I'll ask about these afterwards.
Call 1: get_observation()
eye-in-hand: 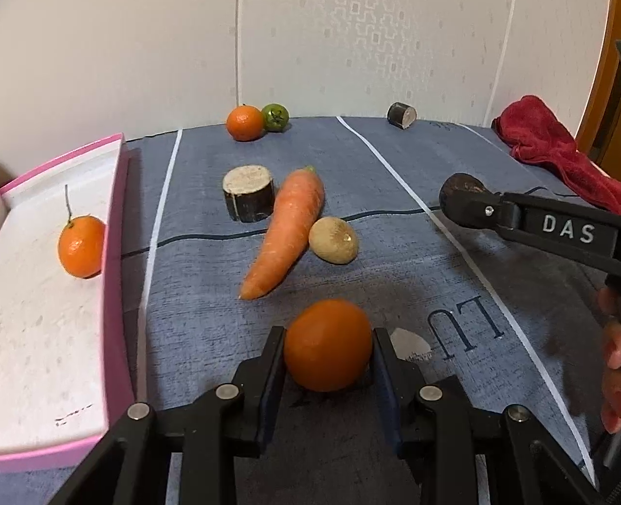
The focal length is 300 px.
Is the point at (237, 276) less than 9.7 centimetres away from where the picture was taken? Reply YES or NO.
NO

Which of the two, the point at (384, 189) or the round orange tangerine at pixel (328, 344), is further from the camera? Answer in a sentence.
When the point at (384, 189) and the round orange tangerine at pixel (328, 344) are compared by camera distance, the farther is the point at (384, 189).

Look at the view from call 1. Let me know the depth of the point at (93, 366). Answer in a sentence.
From where the picture was taken, the point at (93, 366) is about 11.3 centimetres away.

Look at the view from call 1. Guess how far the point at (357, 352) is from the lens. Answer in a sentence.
Looking through the camera, the point at (357, 352) is about 10.1 centimetres away.

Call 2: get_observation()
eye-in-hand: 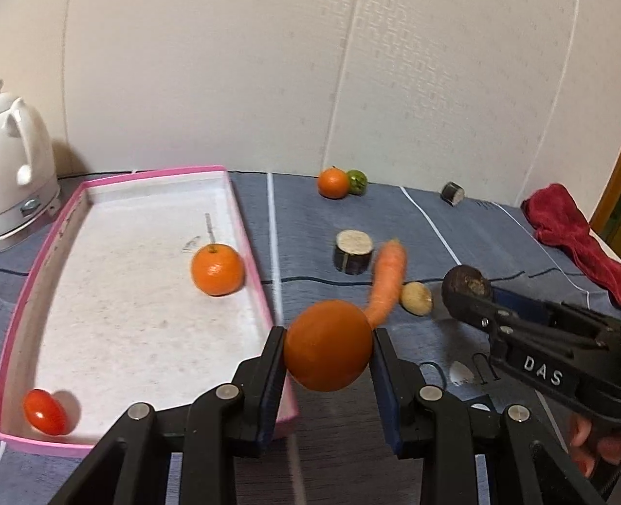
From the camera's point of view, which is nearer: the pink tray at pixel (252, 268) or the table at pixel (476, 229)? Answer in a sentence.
Weighing the pink tray at pixel (252, 268) against the table at pixel (476, 229) for camera distance, the nearer is the pink tray.

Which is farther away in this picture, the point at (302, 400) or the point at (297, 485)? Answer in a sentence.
Between the point at (302, 400) and the point at (297, 485), the greater distance from the camera belongs to the point at (302, 400).

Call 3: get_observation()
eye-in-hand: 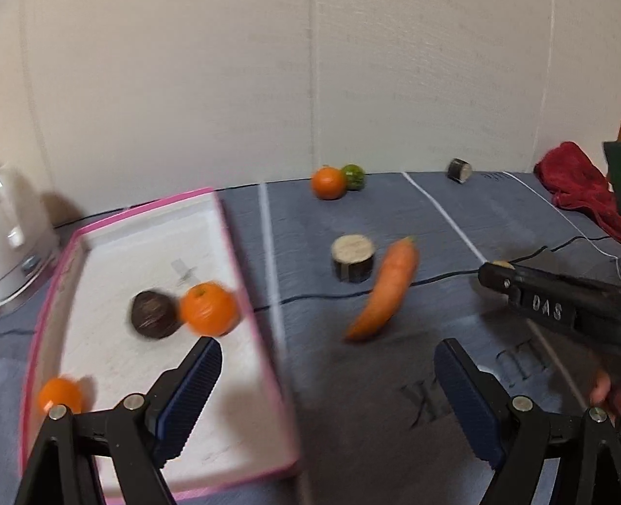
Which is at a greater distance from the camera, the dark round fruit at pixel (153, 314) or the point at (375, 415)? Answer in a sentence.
Ranking the dark round fruit at pixel (153, 314) and the point at (375, 415) by depth, the farther comes out as the dark round fruit at pixel (153, 314).

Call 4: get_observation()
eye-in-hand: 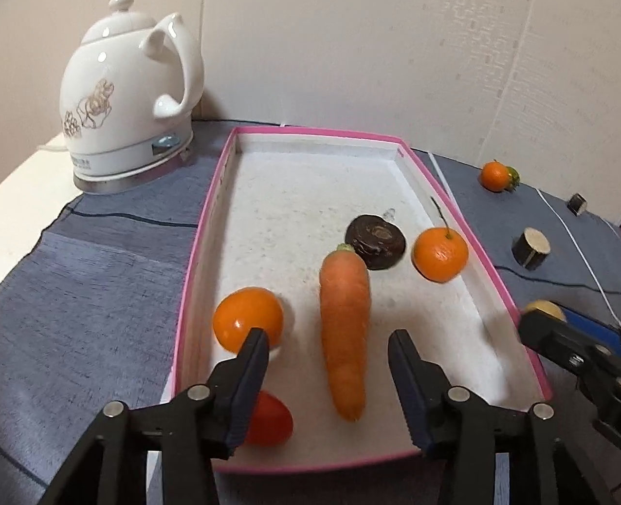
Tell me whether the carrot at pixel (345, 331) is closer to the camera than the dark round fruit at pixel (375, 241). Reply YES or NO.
YES

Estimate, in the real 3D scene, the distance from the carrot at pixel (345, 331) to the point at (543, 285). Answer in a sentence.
Measured in 3D, the distance from the carrot at pixel (345, 331) to the point at (543, 285) is 20.8 centimetres.

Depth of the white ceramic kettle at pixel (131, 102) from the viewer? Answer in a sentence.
The depth of the white ceramic kettle at pixel (131, 102) is 19.8 centimetres.

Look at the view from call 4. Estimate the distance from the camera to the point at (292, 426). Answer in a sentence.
The camera is separated from the point at (292, 426) by 11.2 centimetres.

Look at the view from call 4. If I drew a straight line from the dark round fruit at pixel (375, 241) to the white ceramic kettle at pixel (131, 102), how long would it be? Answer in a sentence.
The estimated distance from the white ceramic kettle at pixel (131, 102) to the dark round fruit at pixel (375, 241) is 23.0 centimetres.

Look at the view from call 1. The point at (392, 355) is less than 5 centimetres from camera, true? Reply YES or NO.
NO

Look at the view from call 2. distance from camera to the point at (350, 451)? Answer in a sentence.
Measured from the camera, the point at (350, 451) is 13.9 centimetres away.

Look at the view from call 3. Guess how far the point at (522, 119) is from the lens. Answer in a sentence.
The point at (522, 119) lies at roughly 36.4 centimetres from the camera.

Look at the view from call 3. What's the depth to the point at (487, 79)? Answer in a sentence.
The point at (487, 79) is at a depth of 32.1 centimetres.

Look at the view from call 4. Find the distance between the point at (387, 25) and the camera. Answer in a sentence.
The camera is separated from the point at (387, 25) by 25.8 centimetres.

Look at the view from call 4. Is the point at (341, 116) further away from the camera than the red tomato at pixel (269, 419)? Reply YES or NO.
YES

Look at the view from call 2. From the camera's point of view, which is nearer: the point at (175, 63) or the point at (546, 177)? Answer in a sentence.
Out of the point at (175, 63) and the point at (546, 177), closest to the camera is the point at (175, 63).

